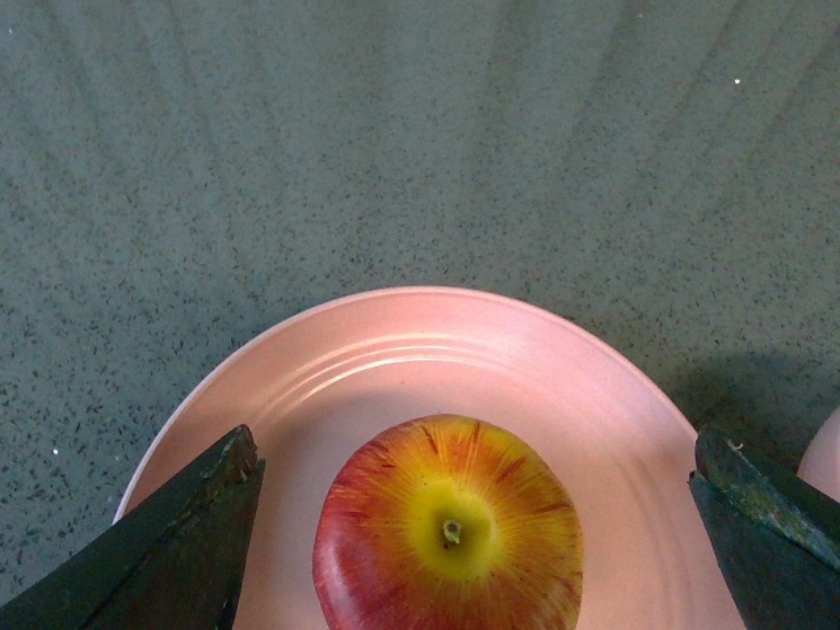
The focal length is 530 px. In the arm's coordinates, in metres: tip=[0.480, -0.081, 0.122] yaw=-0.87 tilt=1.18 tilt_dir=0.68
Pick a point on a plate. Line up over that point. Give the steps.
Plate: pixel (394, 356)
Going straight down, the gripper lands at: (444, 488)
Gap right in the image ≈ -0.011 m
Gap up in the image ≈ 0.074 m
Image right, in the arm's axes = (cos(yaw), sin(yaw)) = (cos(-0.87), sin(-0.87)) = (0.645, -0.764)
Image up, in the arm's axes = (-sin(yaw), cos(yaw)) = (0.764, 0.645)
Move = gap right × image right + gap up × image up = -0.011 × (0.645, -0.764) + 0.074 × (0.764, 0.645) = (0.049, 0.056) m
New position = tip + move = (0.480, -0.081) + (0.049, 0.056) = (0.529, -0.025) m
Length of the move = √(0.049² + 0.056²) = 0.074 m
Already lined up (within 0.02 m)? 0.074 ≥ 0.02, so no
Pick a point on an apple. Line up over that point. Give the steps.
Apple: pixel (448, 541)
Going straight down, the gripper lands at: (444, 488)
Gap right in the image ≈ 0.002 m
Gap up in the image ≈ -0.012 m
Image right, in the arm's axes = (cos(yaw), sin(yaw)) = (cos(-0.87), sin(-0.87)) = (0.645, -0.764)
Image up, in the arm's axes = (-sin(yaw), cos(yaw)) = (0.764, 0.645)
Move = gap right × image right + gap up × image up = 0.002 × (0.645, -0.764) + (-0.012) × (0.764, 0.645) = (-0.008, -0.009) m
New position = tip + move = (0.480, -0.081) + (-0.008, -0.009) = (0.472, -0.090) m
Length of the move = √((-0.008)² + (-0.009)²) = 0.012 m
Already lined up (within 0.02 m)? 0.012 < 0.02, so yes
